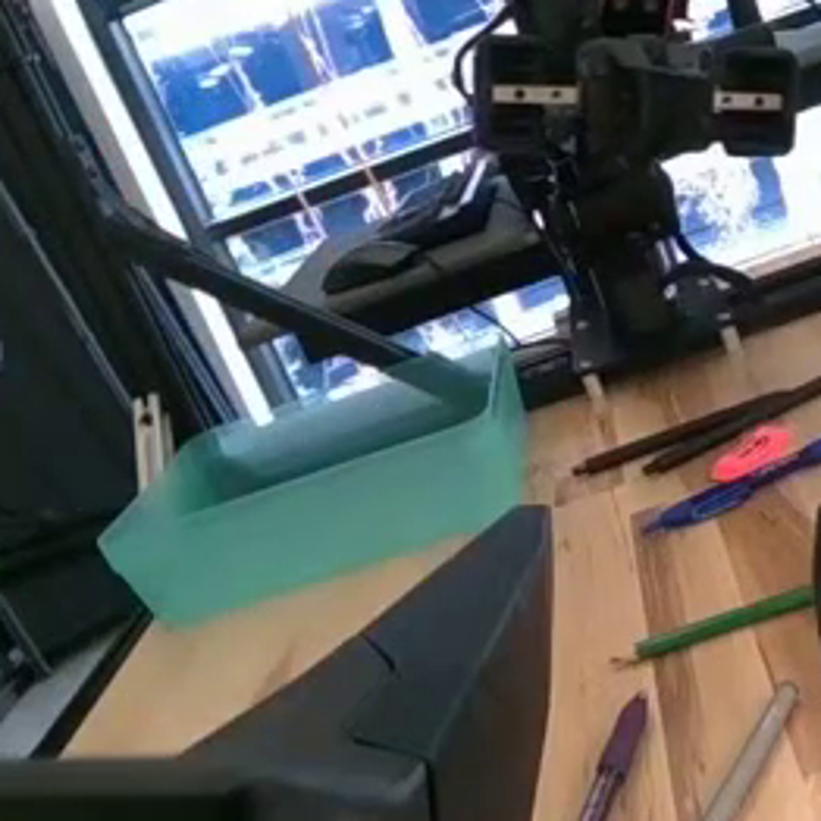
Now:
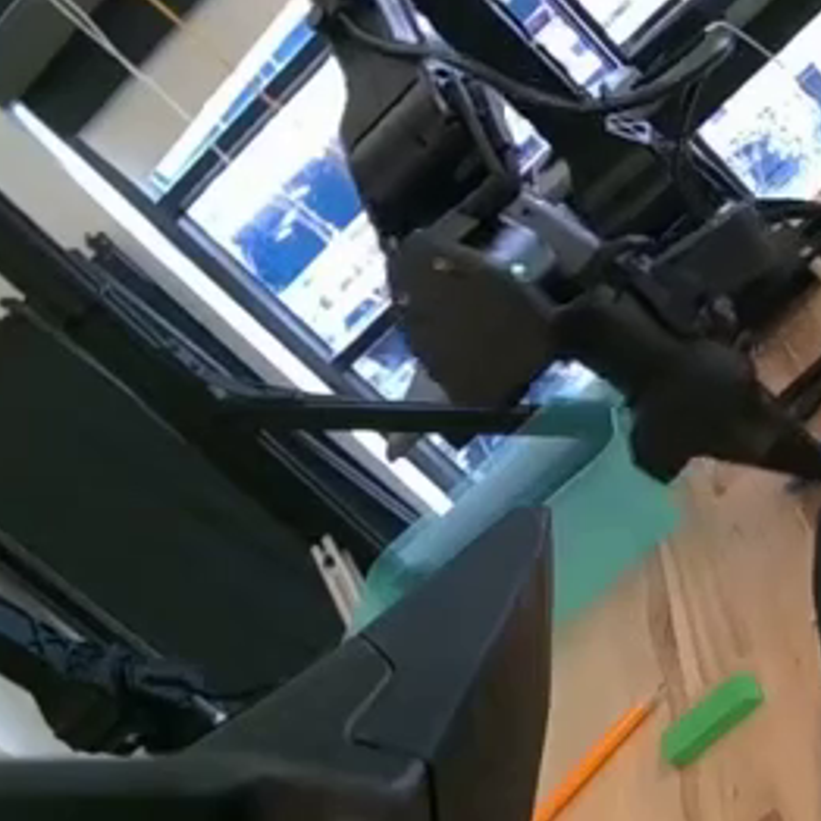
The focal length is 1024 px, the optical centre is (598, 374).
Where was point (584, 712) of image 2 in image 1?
hidden
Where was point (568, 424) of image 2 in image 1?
[439, 384]
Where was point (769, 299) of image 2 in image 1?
[672, 346]
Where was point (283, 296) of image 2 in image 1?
[185, 143]
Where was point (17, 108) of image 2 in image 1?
out of view
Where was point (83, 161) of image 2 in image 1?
out of view
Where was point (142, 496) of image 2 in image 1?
out of view
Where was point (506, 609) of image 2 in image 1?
on the gripper
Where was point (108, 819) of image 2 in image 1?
on the gripper
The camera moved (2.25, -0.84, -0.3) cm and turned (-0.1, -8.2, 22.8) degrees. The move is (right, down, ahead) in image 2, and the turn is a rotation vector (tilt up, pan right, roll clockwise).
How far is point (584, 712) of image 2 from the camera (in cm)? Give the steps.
Same point in image 1: hidden, so can't triangulate
Estimated depth ≈ 52.7 cm
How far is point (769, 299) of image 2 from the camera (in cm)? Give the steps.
Same point in image 1: (672, 346)
Lens distortion: small
Corrected for the turn = (672, 346) rotated by (0.1, 8.2, -22.8) degrees = (800, 287)
Disparity in x = 800 - 769 = 31 px
Pixels from centre = 800 - 598 = 202 px
Depth = (focal length · move right - pixels from centre · move ahead) / disparity = (1024 · 2.25 - 202 · (-0.3)) / 31 = (2304 - (-60.6)) / 31 = 2364.6 / 31 = 76.3 cm
